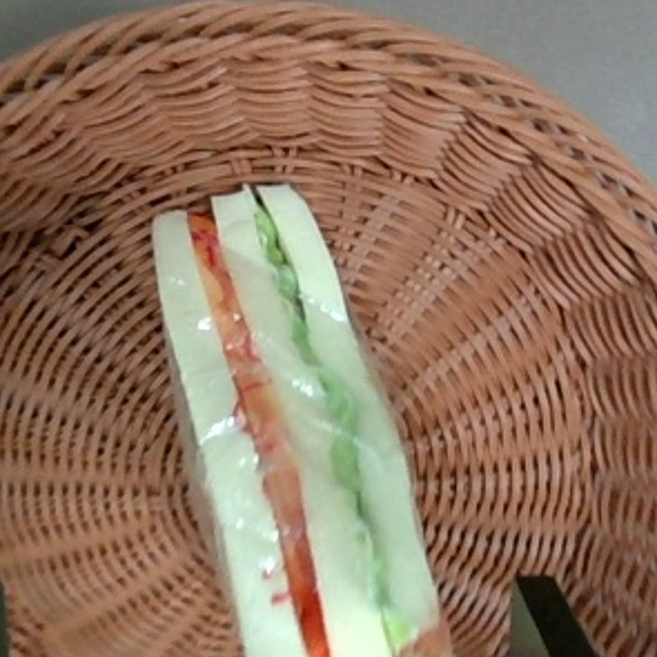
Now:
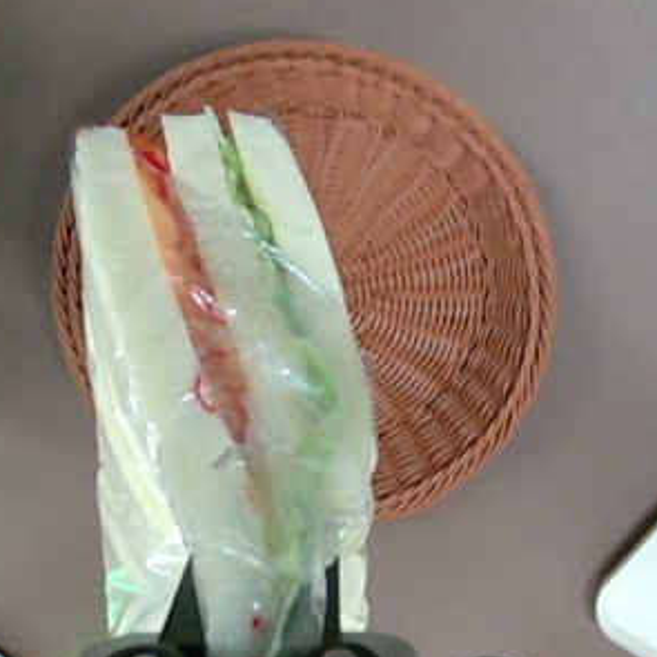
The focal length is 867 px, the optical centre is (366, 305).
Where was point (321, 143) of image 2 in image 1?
[352, 221]
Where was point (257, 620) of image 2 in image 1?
moved
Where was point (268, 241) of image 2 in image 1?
moved
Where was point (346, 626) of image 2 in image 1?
on the gripper
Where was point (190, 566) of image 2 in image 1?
moved
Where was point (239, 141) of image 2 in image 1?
moved
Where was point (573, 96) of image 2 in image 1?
out of view
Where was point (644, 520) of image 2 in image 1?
out of view
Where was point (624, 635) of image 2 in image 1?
out of view
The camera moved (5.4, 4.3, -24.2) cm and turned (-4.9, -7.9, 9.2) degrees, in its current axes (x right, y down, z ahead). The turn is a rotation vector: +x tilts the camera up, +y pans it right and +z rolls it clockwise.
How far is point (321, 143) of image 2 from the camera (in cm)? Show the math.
Match in image 1: (352, 221)
Lens distortion: small
Without the rotation = (352, 221) rotated by (4.9, 7.9, -9.2) degrees = (453, 138)
Disparity in x = 453 - 321 = 132 px
Pixels from centre = 453 - 366 = 87 px
Depth = (focal length · move right - pixels from centre · move ahead) / disparity = (867 · 5.4 - 87 · (-24.2)) / 132 = (4681.8 - (-2105.4)) / 132 = 6787.2 / 132 = 51.4 cm
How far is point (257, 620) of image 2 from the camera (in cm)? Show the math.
Match in image 1: it moved, so can't triangulate
Depth by eye ≈ 13.2 cm
